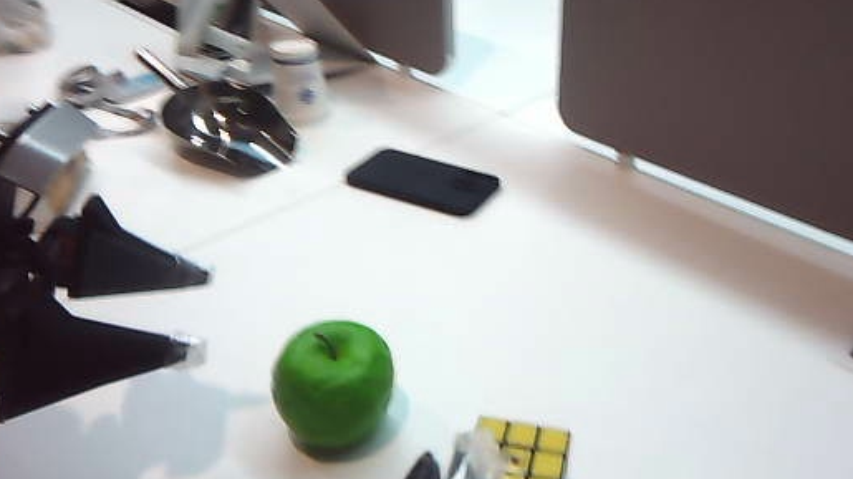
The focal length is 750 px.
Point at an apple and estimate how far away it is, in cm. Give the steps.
Pixel: (333, 387)
Edge pixels: (333, 320), (333, 459)
Size in the image = 459 - 320 = 139 px
Actual size ≈ 9.3 cm
Distance from the camera = focal length × actual size / size in the image = 750 × 9.3 / 139 = 50.2 cm
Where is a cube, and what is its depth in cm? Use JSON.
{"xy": [525, 459], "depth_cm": 43.8}
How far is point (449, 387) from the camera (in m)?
0.57
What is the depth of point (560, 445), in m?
0.45
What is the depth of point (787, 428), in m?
0.53
